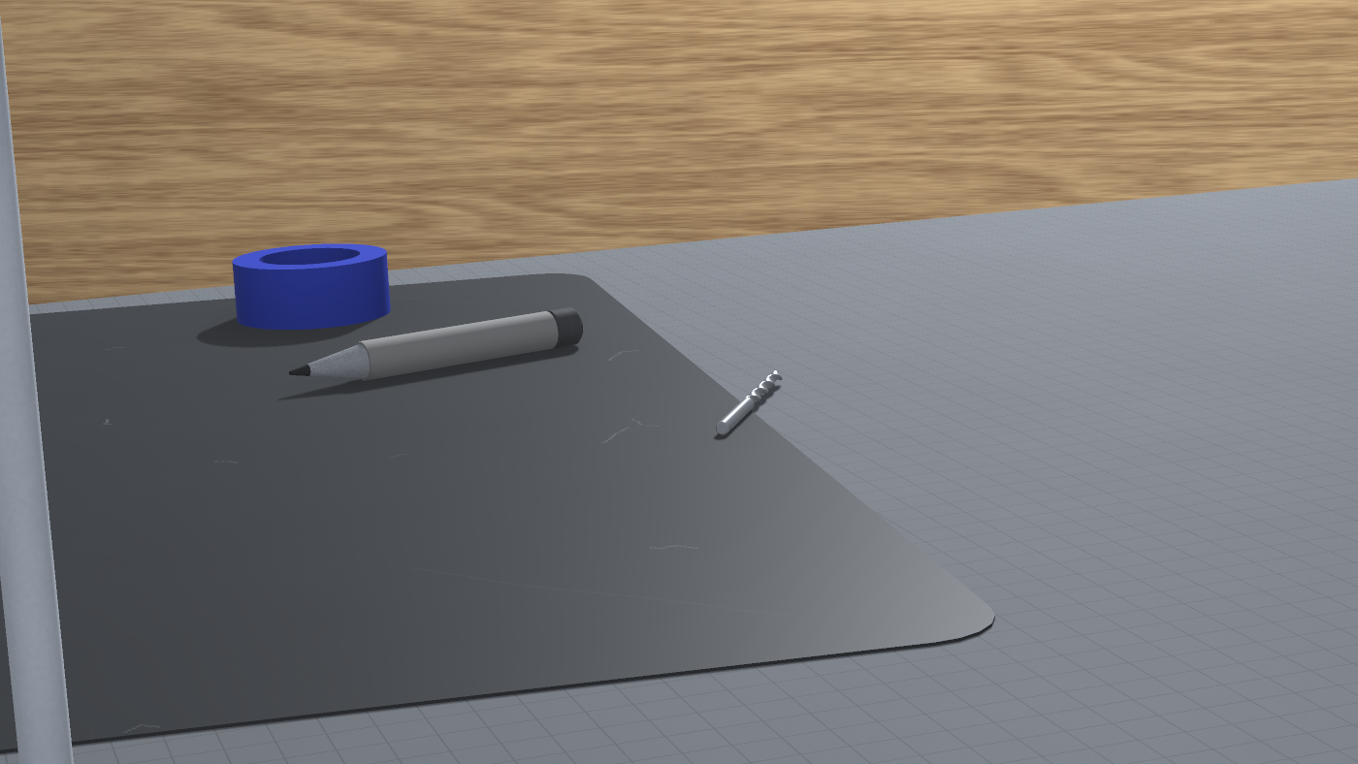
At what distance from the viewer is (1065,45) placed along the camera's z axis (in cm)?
379.9

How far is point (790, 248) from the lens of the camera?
0.90 metres

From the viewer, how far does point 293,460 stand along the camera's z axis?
2.015 feet

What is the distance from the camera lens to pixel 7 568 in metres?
0.31

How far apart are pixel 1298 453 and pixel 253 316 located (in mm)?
345

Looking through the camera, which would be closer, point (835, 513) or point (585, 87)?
point (835, 513)

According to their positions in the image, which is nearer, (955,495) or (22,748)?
(22,748)

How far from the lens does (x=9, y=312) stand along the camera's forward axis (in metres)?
0.31

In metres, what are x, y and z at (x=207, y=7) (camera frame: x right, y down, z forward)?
(-0.745, -0.592, 3.971)

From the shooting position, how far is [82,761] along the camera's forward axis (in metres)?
0.42

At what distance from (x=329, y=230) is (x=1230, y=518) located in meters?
3.57

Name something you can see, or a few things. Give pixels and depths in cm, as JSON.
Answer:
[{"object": "marker", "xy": [450, 346], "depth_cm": 71.0}]

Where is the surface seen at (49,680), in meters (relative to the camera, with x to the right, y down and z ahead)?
(-0.079, 0.038, 0.318)

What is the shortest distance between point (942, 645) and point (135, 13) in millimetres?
3702

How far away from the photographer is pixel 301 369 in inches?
27.16

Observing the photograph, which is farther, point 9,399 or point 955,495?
point 955,495

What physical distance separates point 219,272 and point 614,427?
3510 millimetres

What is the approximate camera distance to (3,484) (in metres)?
0.31
